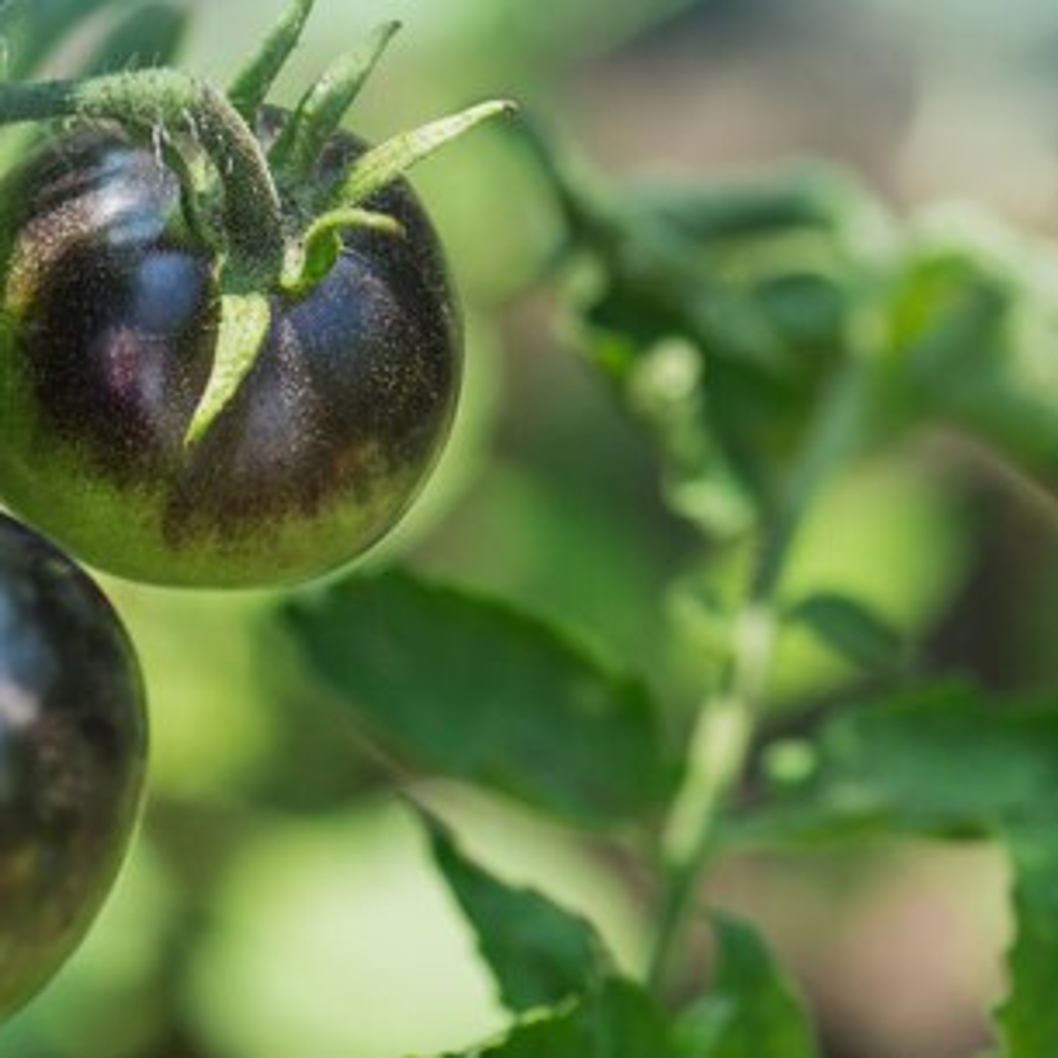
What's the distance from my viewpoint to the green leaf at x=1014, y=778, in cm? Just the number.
50.7
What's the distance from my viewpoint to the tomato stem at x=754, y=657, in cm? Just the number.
53.1
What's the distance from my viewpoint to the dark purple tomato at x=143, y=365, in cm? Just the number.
41.8
